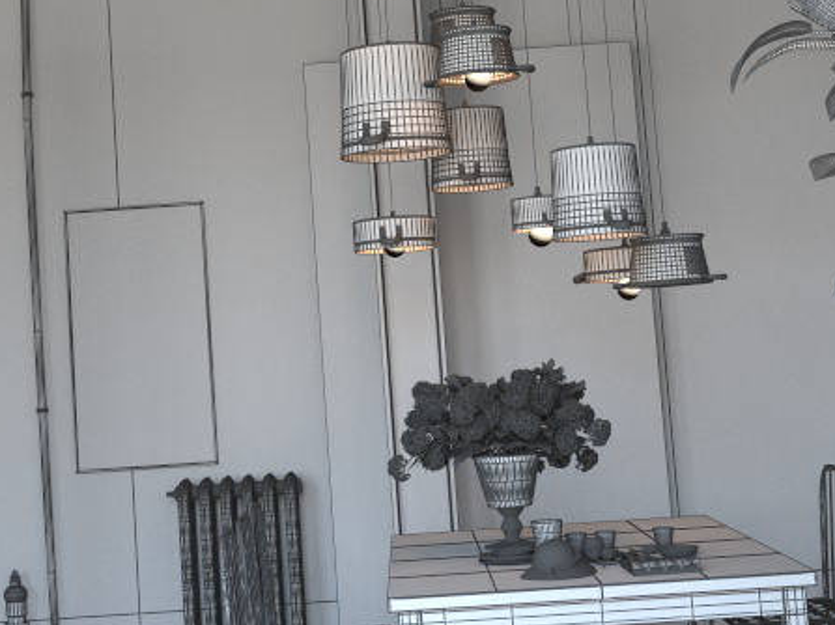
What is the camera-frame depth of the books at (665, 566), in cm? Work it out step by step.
Edges: (619, 562), (701, 569)
Real size across the view ≈ 25.1 cm
Apparent size = √((701 - 619)² + (569 - 562)²) = 82 px
Focal length ≈ 1660 px
Distance = focal length × real size / apparent size = 1660 × 25.1 / 82 = 508.1 cm
